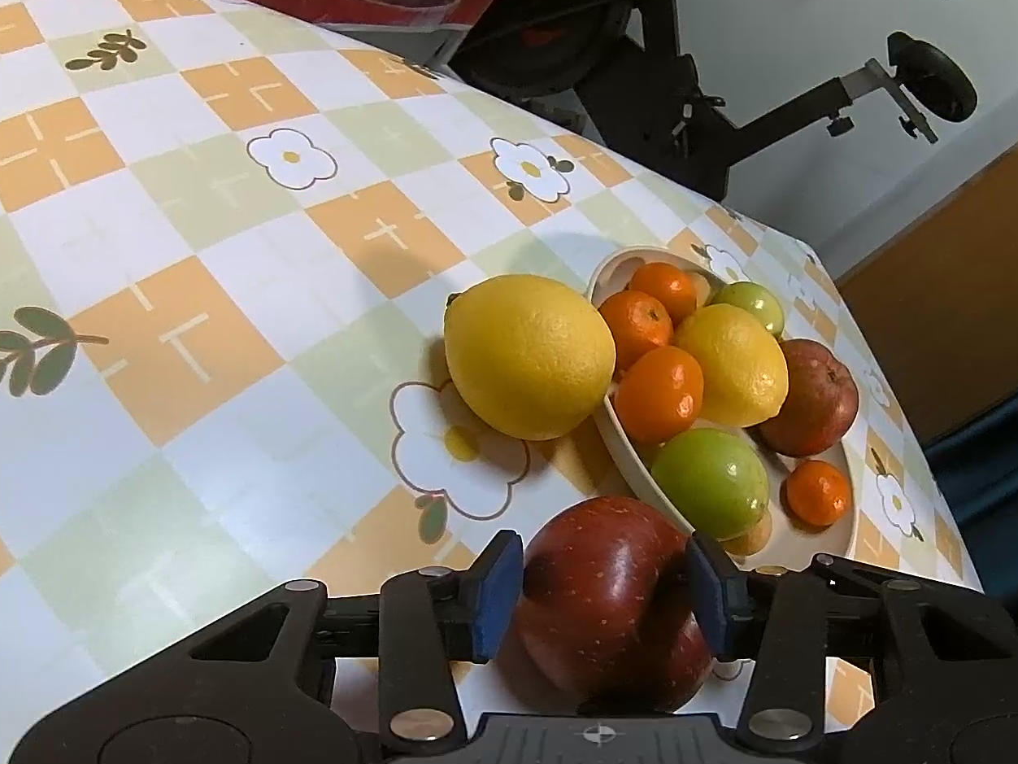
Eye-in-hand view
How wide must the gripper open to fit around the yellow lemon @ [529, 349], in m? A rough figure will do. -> 0.06
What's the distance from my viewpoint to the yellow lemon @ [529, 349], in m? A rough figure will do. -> 0.19
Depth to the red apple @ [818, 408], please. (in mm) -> 309
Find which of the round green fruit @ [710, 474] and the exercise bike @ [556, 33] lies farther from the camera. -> exercise bike
